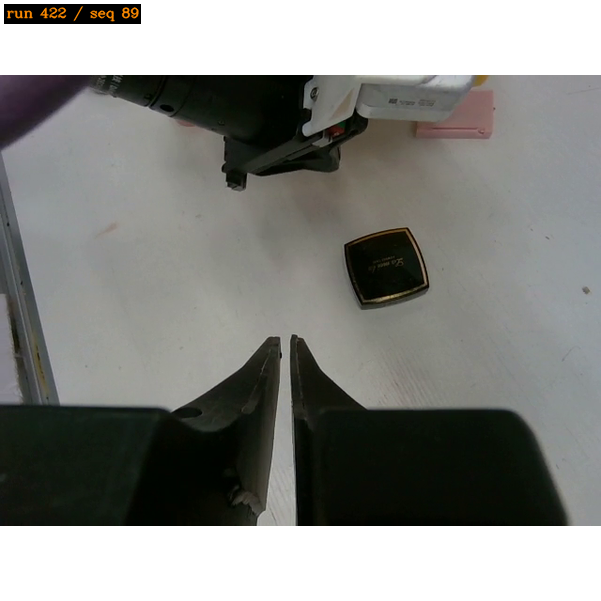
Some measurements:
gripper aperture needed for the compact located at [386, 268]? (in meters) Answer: 0.066
